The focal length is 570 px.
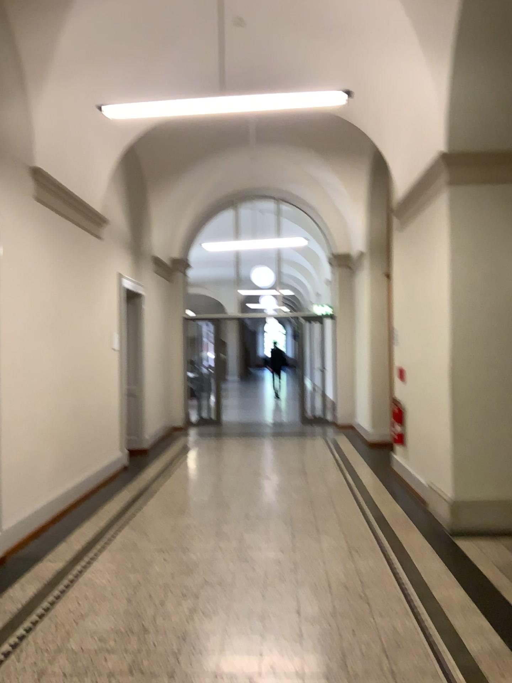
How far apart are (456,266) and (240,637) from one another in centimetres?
317

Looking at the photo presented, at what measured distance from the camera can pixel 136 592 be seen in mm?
3492

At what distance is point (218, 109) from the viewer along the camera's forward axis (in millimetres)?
3414

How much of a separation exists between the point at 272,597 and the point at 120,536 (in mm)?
1587

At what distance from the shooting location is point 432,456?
4988 millimetres

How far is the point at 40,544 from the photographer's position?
4.27m

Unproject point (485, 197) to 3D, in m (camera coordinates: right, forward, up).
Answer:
(1.86, 4.66, 1.16)

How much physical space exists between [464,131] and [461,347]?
5.69 feet

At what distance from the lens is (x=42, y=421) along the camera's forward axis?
483 cm

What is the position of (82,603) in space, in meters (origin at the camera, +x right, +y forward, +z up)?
(-1.02, 3.36, -1.55)

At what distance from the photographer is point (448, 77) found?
4.56m

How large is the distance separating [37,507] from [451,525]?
331cm

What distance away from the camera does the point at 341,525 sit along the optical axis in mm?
4746

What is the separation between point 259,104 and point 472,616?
3.15 metres

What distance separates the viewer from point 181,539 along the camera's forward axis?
4.45m

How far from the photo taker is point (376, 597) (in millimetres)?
3377

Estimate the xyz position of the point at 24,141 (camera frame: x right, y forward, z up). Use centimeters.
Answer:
(-190, 467, 162)
